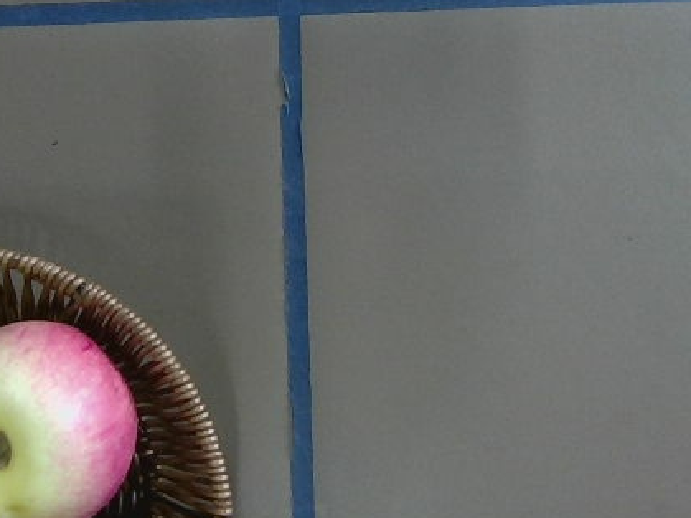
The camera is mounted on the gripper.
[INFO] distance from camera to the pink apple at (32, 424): 263 millimeters.
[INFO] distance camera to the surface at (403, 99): 346 millimeters.
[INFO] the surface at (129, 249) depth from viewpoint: 343 millimeters.
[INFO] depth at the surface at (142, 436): 334 millimeters.
